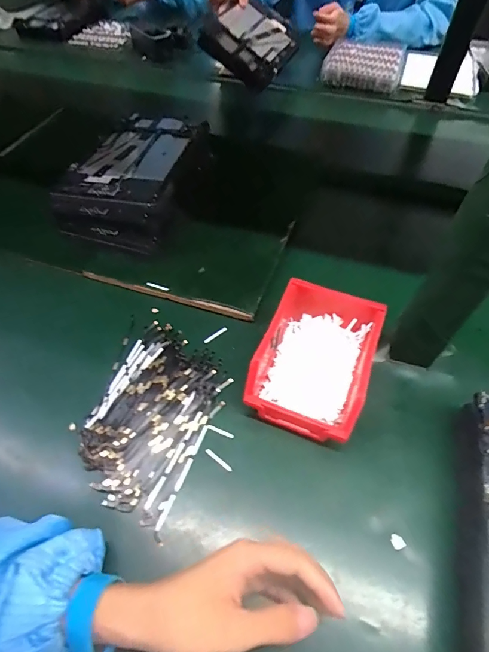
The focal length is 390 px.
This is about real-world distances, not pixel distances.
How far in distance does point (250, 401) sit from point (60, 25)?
118.6 centimetres

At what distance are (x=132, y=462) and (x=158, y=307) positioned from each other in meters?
0.19

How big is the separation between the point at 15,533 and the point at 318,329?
1.076 feet

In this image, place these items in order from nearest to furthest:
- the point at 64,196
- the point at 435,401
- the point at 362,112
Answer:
the point at 435,401 → the point at 64,196 → the point at 362,112

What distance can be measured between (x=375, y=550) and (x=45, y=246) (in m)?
0.56

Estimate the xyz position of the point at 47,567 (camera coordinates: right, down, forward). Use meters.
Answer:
(-0.133, 0.163, 0.260)

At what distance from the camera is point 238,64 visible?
0.81 m

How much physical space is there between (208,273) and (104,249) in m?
0.15

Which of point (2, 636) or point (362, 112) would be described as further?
point (362, 112)

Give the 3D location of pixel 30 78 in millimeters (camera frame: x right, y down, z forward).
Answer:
(-513, -594, 929)

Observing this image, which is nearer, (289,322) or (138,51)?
(289,322)

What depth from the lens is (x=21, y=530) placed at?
0.29 metres

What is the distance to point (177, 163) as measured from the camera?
55.8 cm

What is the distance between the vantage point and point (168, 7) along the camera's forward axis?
106.5 centimetres

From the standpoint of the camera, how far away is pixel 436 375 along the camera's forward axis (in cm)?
43.0

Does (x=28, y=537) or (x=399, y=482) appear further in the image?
(x=399, y=482)

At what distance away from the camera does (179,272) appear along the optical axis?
514mm

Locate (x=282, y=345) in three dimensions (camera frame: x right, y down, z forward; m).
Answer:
(0.042, 0.021, 0.427)

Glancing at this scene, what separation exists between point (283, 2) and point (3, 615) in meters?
1.48

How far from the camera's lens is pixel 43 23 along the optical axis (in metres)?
1.04

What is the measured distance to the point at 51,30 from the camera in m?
1.04

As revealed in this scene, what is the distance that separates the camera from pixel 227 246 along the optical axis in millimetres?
526

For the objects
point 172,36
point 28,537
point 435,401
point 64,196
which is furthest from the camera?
point 172,36
